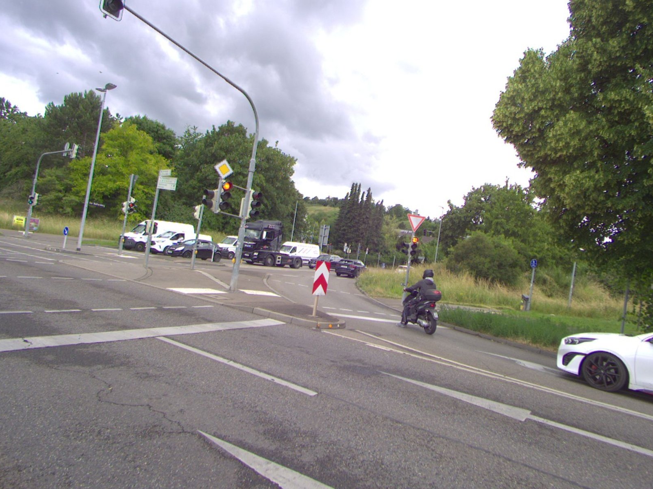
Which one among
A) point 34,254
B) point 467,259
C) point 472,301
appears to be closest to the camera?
point 34,254

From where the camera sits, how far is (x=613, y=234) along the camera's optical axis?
1194cm

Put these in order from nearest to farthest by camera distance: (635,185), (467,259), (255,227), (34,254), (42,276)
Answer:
(635,185)
(42,276)
(34,254)
(467,259)
(255,227)

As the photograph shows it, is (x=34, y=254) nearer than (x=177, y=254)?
Yes

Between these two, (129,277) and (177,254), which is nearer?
(129,277)

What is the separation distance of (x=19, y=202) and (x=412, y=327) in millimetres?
60891

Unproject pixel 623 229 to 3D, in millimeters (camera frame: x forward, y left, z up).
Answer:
(10051, -7679, 383)

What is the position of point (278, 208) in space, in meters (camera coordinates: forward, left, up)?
(62.77, 7.37, 5.30)

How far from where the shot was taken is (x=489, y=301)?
74.4ft

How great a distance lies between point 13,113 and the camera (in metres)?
58.6

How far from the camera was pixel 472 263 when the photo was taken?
25628mm

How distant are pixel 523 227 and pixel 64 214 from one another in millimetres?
48519

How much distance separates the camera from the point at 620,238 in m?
11.4

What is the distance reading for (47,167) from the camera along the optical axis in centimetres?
5177

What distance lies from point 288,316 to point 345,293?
1132 cm

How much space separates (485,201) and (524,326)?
3534 cm

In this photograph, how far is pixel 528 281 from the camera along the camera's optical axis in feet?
92.3

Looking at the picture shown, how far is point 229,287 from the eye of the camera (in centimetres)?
1378

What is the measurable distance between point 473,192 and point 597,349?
42.3 metres

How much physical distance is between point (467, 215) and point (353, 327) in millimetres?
36815

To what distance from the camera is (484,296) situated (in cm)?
2261

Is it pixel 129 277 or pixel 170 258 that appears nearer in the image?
pixel 129 277

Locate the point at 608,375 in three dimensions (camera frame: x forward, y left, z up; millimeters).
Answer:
(6497, -4752, -2123)
